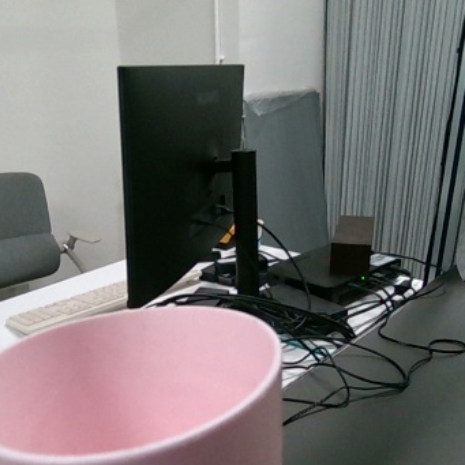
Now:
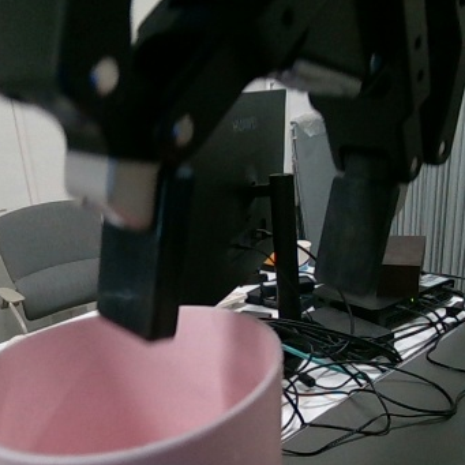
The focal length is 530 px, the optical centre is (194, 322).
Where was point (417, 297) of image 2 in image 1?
[368, 276]
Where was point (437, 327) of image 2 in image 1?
[386, 305]
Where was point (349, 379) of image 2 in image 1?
[308, 354]
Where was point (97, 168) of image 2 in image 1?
moved
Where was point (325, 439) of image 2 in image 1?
[288, 412]
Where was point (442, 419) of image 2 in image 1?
[396, 391]
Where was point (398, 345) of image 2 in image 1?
[351, 321]
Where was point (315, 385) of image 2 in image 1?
hidden
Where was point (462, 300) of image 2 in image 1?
[409, 279]
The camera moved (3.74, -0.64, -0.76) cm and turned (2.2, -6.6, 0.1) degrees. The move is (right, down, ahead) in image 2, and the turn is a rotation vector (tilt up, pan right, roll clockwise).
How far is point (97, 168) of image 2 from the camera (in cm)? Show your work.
In image 1: it moved, so can't triangulate
Estimated depth: about 10.9 cm
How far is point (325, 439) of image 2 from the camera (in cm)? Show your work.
In image 1: (288, 412)
Lens distortion: small
Without the rotation = (288, 412) rotated by (-2.2, 6.6, -0.1) degrees = (354, 436)
Shift in x = 354 - 325 = 29 px
Pixels from centre = 354 - 194 = 160 px
Depth = (focal length * move right - pixels from centre * move ahead) / shift = (530 * 3.74 - 160 * (-0.76)) / 29 = (1982.2 - (-121.6)) / 29 = 2103.8 / 29 = 72.5 cm
